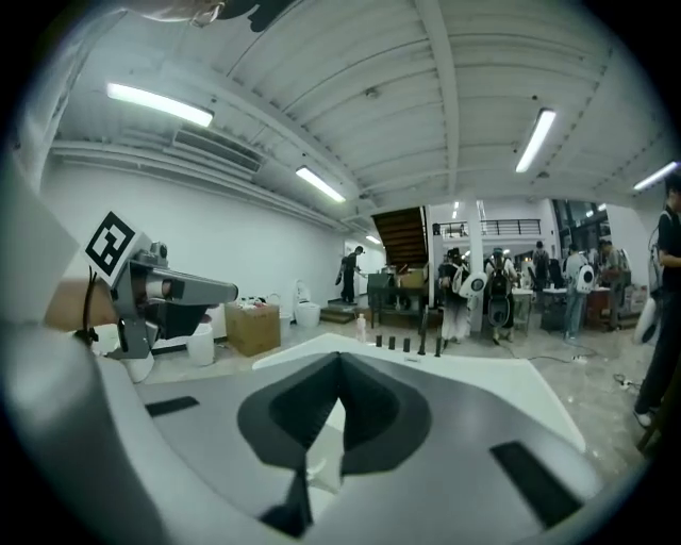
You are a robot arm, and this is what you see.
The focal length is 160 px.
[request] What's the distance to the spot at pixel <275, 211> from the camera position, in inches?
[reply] 124.2 inches
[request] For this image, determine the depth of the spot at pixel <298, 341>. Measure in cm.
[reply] 257.3 centimeters
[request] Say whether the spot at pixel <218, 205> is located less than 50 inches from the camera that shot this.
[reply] no
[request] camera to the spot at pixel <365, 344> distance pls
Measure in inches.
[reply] 44.7 inches
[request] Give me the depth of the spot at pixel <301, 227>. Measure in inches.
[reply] 150.0 inches
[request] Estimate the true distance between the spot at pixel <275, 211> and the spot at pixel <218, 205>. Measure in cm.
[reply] 117.6 centimeters
